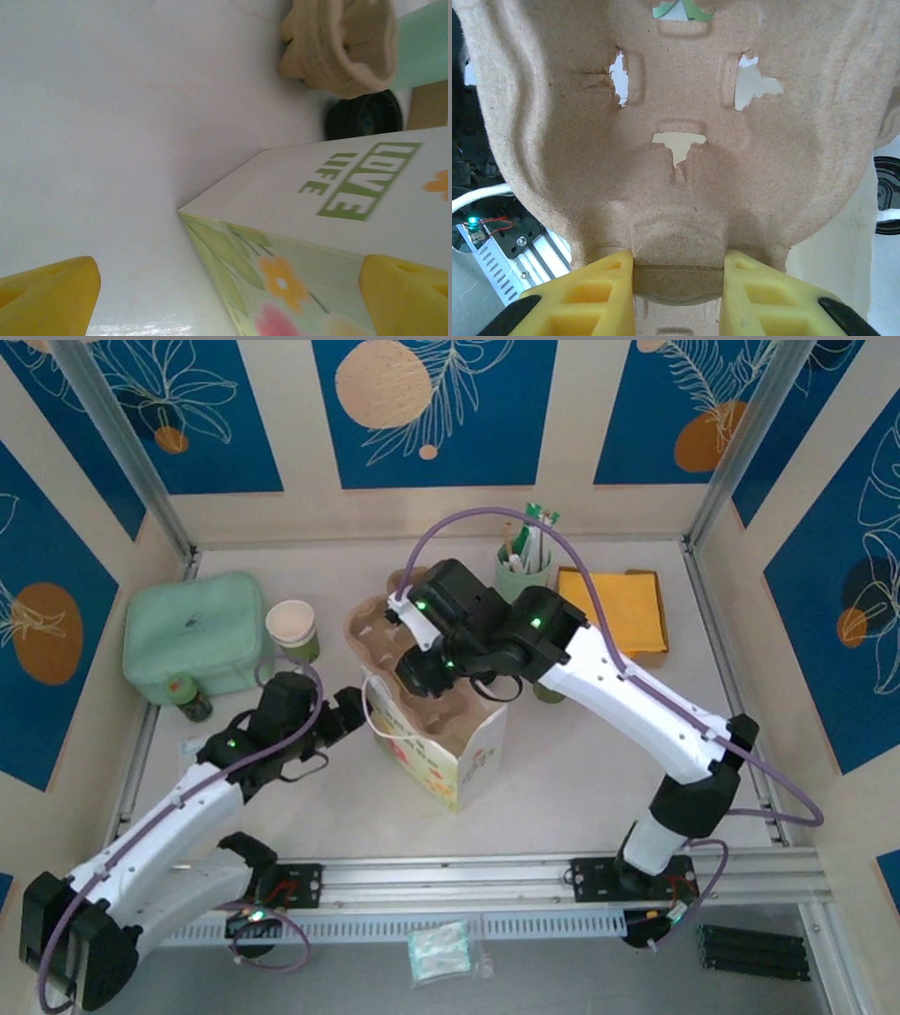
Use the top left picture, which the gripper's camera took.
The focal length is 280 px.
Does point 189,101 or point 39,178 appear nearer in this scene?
point 39,178

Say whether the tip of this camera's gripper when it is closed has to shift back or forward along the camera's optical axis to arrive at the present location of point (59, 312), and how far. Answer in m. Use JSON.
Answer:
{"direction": "back", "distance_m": 0.019}

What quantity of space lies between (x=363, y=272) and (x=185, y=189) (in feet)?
0.495

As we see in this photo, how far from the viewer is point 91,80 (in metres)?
0.183

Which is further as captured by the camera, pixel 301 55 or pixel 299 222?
pixel 301 55

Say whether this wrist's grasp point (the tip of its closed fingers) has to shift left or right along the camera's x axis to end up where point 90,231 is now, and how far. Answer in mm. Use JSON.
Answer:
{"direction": "left", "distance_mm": 90}

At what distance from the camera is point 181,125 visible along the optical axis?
22.0 centimetres

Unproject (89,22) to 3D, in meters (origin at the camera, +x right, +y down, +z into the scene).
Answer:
(-0.090, -0.098, 0.183)

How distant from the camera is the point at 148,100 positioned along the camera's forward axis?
0.205 metres

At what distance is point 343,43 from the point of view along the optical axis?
0.921ft

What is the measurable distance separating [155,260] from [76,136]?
0.104 m

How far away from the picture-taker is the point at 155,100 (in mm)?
208

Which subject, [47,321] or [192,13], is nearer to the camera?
[47,321]

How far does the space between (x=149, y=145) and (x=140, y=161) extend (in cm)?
1.4

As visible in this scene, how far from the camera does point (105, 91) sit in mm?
188

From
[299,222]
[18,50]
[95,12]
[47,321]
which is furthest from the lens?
[95,12]

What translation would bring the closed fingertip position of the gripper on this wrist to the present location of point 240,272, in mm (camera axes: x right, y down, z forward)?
(9, 34, 86)

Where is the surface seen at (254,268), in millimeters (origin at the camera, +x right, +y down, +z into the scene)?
(18, 59, 161)

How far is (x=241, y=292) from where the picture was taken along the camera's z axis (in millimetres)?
195

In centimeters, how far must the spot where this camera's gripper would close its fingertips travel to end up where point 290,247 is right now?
4.2

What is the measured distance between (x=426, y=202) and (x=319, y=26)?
0.527 ft

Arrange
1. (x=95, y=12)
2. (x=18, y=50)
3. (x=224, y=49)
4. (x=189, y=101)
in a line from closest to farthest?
(x=18, y=50) < (x=95, y=12) < (x=189, y=101) < (x=224, y=49)

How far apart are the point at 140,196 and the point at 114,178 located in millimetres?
22

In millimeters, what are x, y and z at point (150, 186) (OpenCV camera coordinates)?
(-55, 14, 204)

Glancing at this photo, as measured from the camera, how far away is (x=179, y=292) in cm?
21.5

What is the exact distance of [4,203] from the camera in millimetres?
155

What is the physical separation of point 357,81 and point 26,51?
237 mm
